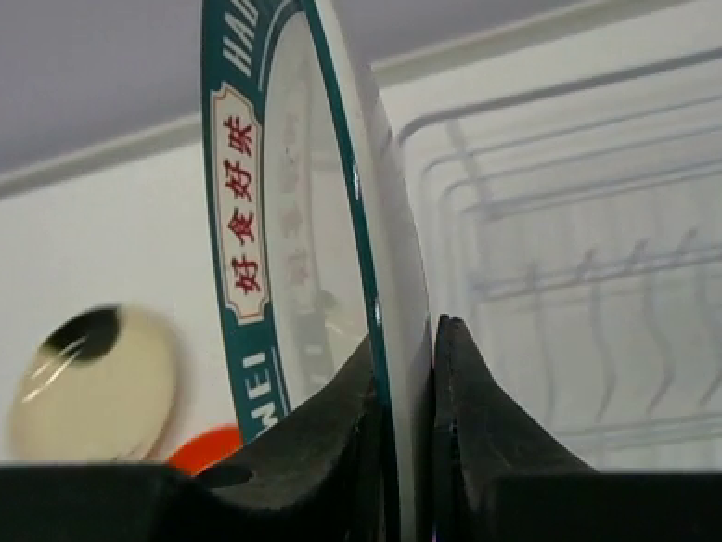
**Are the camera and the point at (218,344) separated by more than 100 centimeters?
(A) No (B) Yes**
A

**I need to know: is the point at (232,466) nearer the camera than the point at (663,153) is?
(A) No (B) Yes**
B

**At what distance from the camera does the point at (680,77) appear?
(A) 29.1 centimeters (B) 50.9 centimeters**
B

